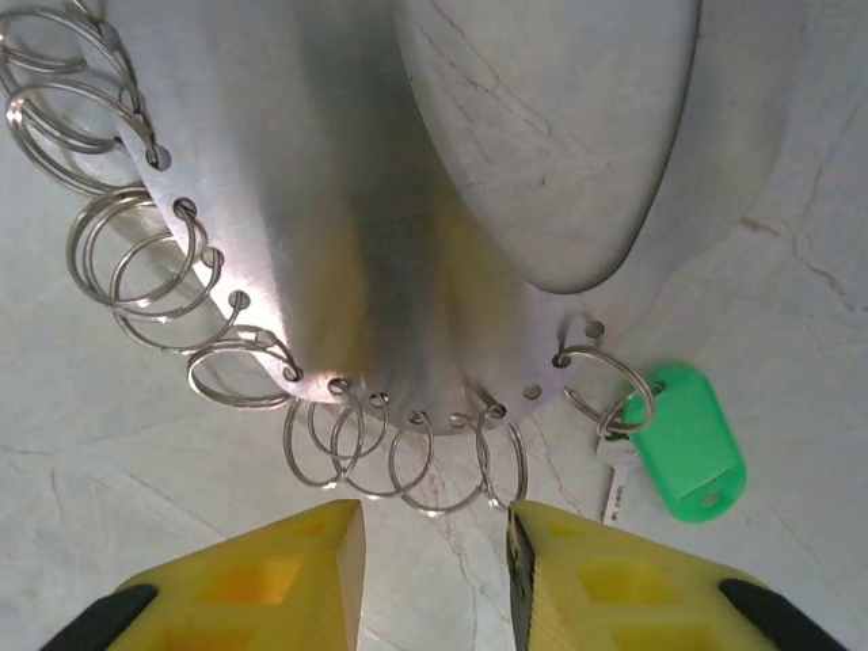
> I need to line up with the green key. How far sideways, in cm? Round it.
right 6 centimetres
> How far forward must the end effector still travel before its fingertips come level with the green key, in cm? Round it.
3 centimetres
